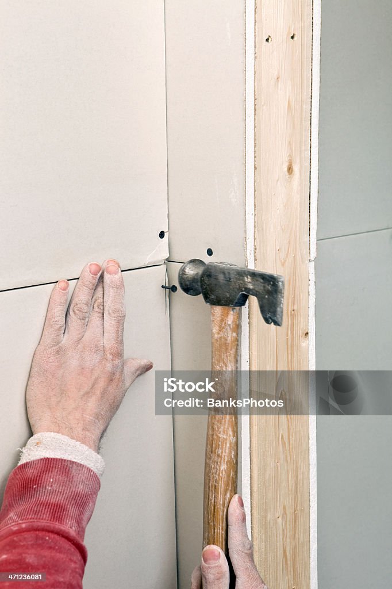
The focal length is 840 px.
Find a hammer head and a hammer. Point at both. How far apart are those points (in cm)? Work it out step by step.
Hammer head: pixel (234, 286), depth: about 95.5 cm
Hammer: pixel (225, 353), depth: about 97.5 cm
Offset in the image plane: about 7.8 cm
Depth offset = 97.5 - 95.5 = 2.0 cm
Straight-line distance = sqrt(offset in the image plane^2 + depth offset^2) = sqrt(7.8^2 + 2.0^2) = 8.1 cm
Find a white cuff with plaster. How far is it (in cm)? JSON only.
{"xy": [61, 450], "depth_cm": 91.3}
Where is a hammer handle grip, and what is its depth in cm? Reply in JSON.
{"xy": [221, 429], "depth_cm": 98.3}
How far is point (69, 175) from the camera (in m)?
0.95
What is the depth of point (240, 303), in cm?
96.7
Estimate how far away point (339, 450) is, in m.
1.29
